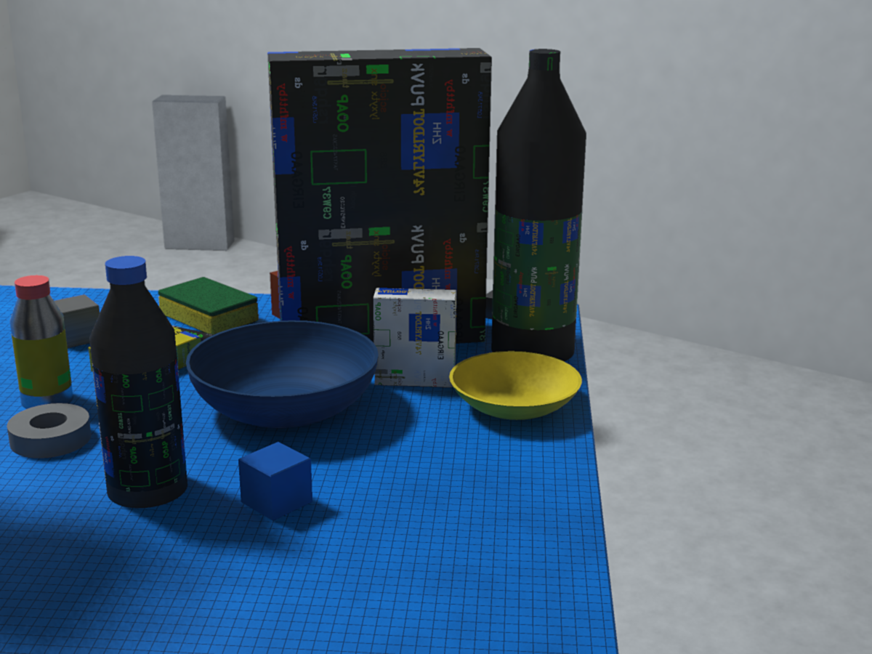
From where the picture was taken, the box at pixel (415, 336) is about 112 cm away.
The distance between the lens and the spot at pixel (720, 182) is 330 cm.
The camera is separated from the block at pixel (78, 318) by 122 cm.
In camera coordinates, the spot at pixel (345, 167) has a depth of 115 cm.
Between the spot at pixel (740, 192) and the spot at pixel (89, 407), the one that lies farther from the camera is the spot at pixel (740, 192).
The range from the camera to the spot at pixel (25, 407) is 109 cm.
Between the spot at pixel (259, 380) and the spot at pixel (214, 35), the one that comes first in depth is the spot at pixel (259, 380).
